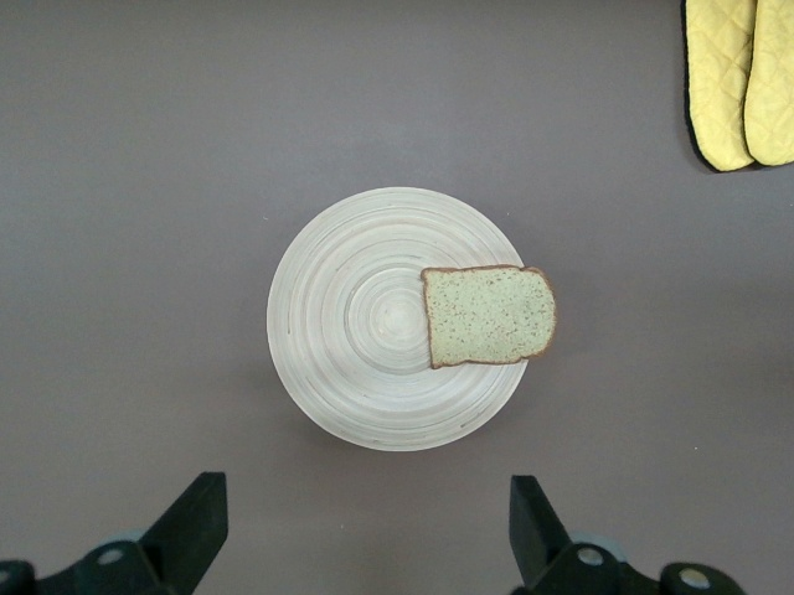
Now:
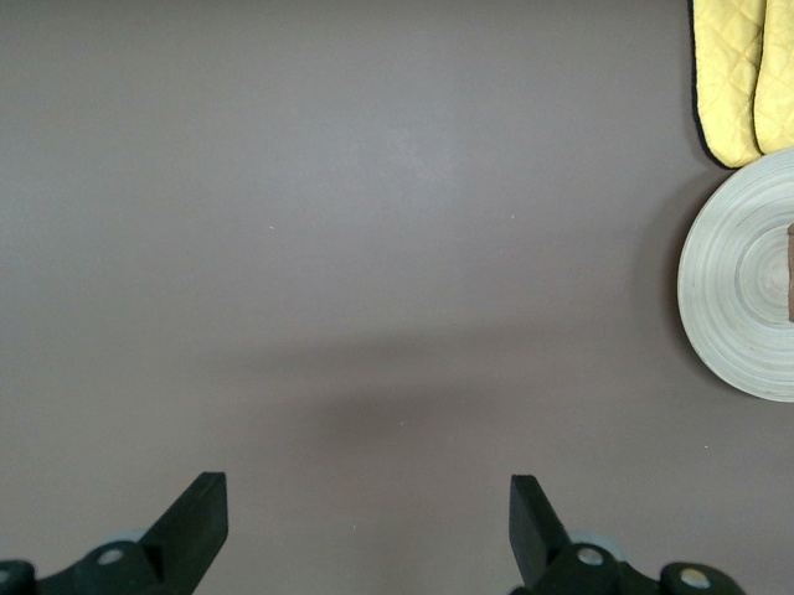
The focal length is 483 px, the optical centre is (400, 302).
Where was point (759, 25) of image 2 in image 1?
[749, 33]
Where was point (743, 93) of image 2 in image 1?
[734, 98]
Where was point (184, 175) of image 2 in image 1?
[178, 163]
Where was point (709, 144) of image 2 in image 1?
[700, 147]
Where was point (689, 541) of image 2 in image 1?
[679, 544]
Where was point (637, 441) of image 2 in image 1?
[628, 442]
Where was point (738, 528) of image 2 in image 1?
[728, 532]
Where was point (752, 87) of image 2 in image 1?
[742, 92]
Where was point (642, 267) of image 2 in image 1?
[634, 267]
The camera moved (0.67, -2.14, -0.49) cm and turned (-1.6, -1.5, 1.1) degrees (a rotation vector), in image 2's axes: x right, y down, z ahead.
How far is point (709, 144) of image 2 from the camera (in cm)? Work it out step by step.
Match in image 1: (700, 147)
Lens distortion: small
With the camera's turn undone = (700, 147) rotated by (1.6, 1.5, -1.1) degrees = (718, 123)
Disparity in y = 123 - 144 = -21 px
Pixels from centre = 123 - 302 = -179 px
Depth = (focal length · move down - pixels from centre · move ahead) / disparity = (483 · (-2.14) - (-179) · (-0.49)) / (-21) = (-1033.62 - 87.71) / (-21) = -1121.33 / (-21) = 53.4 cm
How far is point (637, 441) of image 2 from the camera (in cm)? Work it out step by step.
Match in image 1: (628, 442)
Lens distortion: small
With the camera's turn undone = (628, 442) rotated by (1.6, 1.5, -1.1) degrees = (644, 425)
Disparity in y = 425 - 441 = -16 px
Pixels from centre = 425 - 302 = 123 px
Depth = (focal length · move down - pixels from centre · move ahead) / disparity = (483 · (-2.14) - 123 · (-0.49)) / (-16) = (-1033.62 - (-60.27)) / (-16) = -973.35 / (-16) = 60.8 cm
